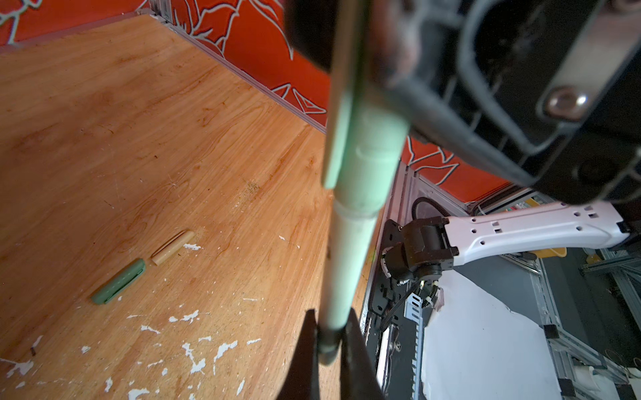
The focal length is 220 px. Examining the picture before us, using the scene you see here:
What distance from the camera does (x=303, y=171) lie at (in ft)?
1.628

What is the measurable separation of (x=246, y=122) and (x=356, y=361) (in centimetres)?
50.7

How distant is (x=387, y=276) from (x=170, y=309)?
1.166 feet

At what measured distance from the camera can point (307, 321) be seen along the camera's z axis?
83mm

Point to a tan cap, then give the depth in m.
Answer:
(172, 248), 0.316 m

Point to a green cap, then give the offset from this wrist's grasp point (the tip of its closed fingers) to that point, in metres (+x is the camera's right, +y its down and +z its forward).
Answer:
[118, 282], offset (-0.252, 0.052, 0.179)

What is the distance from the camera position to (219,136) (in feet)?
1.478

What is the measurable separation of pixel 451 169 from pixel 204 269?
0.635 metres

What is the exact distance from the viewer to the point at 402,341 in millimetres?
397

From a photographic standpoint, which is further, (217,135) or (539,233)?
(217,135)

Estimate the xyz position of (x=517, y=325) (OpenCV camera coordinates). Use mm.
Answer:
(453, 292, 526)

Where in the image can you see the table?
(104, 138)

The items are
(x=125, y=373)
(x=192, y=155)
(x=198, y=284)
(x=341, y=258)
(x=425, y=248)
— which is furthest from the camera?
(x=192, y=155)

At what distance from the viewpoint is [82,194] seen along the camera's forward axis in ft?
1.022

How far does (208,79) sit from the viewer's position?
0.513 m

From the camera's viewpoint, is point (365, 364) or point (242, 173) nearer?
point (365, 364)

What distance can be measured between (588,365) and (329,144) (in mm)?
942

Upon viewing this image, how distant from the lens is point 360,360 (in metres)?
0.066

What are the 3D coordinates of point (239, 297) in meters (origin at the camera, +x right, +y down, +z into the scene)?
(-0.124, 0.143, 0.329)

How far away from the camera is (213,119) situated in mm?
465
